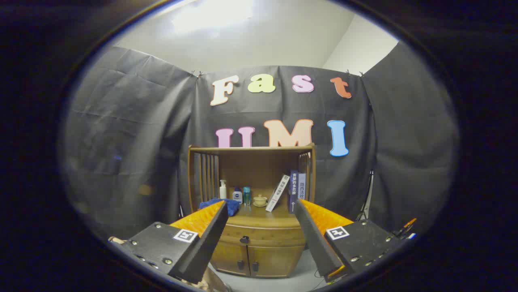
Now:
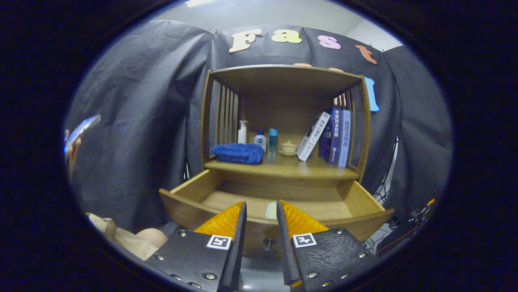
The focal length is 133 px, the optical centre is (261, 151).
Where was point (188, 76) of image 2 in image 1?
[176, 132]
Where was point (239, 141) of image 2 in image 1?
[221, 195]
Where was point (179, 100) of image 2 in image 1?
[170, 155]
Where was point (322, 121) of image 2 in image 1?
[283, 182]
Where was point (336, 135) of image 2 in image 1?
[293, 193]
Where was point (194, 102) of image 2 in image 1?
[182, 157]
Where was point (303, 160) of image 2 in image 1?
[270, 211]
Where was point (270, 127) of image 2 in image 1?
[245, 183]
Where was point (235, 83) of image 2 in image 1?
[213, 152]
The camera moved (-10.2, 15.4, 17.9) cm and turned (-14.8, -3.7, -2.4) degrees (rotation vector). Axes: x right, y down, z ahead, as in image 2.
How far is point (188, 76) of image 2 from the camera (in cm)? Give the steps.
Same point in image 1: (176, 132)
Lens distortion: too large to triangulate
Depth by eye: about 63.2 cm
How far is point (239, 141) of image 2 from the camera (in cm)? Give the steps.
Same point in image 1: (221, 195)
Lens distortion: too large to triangulate
Depth by eye: about 65.9 cm
